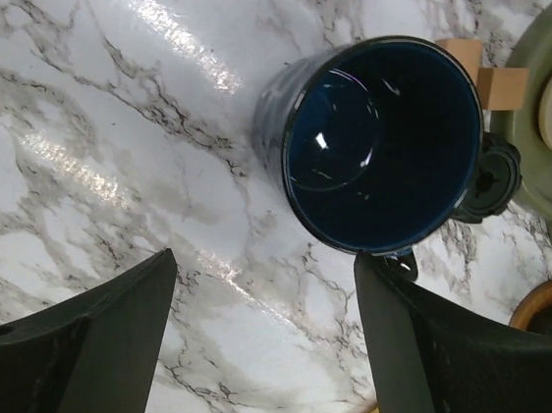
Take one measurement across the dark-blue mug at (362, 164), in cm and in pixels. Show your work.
True size ≈ 8.8 cm
Edge pixels: (293, 210), (477, 91)
Size in pixels = √((477 - 293)² + (210 - 91)²) = 219 px
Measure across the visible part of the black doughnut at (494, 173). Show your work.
True size ≈ 5.3 cm
Edge pixels: (476, 223), (509, 143)
Size in pixels = √((509 - 476)² + (223 - 143)²) = 87 px
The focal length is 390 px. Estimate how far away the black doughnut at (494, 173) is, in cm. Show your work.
Depth = focal length × true size / size in pixels = 390 × 5.3 / 87 = 23.8 cm
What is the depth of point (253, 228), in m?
0.24
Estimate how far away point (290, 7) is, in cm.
20.7
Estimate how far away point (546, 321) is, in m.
0.31
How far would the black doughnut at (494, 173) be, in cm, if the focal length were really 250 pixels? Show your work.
Depth = focal length × true size / size in pixels = 250 × 5.3 / 87 = 15.2 cm
